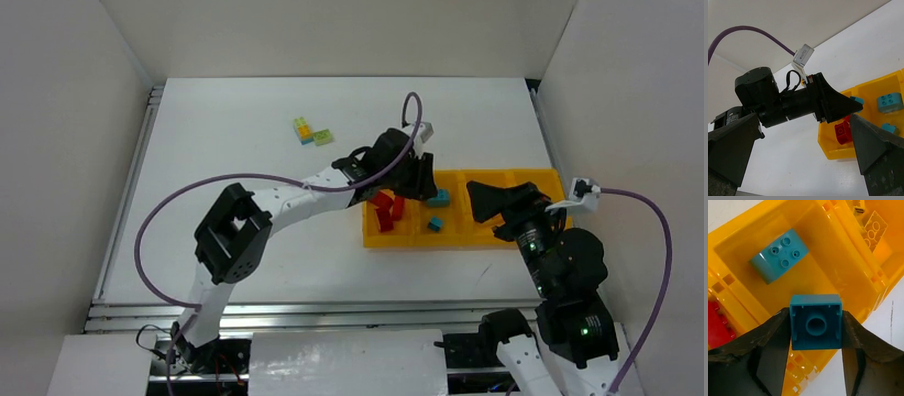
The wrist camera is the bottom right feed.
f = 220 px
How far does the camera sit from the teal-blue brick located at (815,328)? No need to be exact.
Depth: 14cm.
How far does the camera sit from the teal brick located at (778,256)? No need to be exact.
Depth: 22cm.
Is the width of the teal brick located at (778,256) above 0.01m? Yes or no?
Yes.
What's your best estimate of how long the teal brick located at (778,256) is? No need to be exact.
Estimated 6cm.
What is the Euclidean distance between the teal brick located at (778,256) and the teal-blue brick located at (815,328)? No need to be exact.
The distance is about 11cm.
